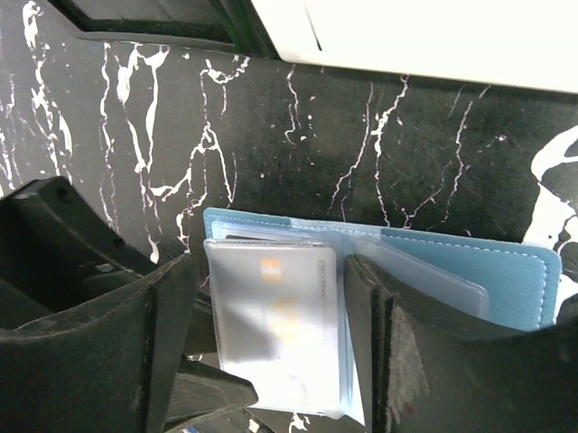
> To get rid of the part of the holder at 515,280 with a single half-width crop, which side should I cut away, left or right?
right
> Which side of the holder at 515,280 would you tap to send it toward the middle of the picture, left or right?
right
